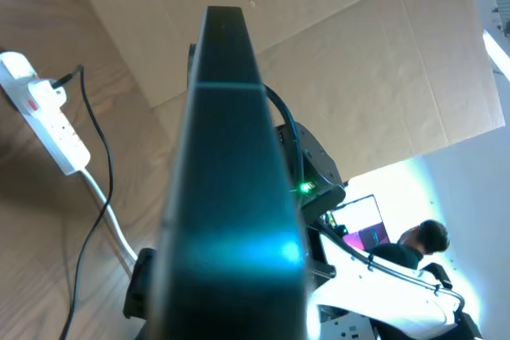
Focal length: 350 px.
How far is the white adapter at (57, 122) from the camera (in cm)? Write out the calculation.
Real size ≈ 20.4 cm
Edges: (7, 52), (87, 164)
Size in the image = √((87 − 7)² + (164 − 52)²) = 138 px
Distance = focal length × real size / size in the image = 350 × 20.4 / 138 = 51.7 cm
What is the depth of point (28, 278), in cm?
43.6
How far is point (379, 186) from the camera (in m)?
3.447
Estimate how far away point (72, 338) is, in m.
0.459
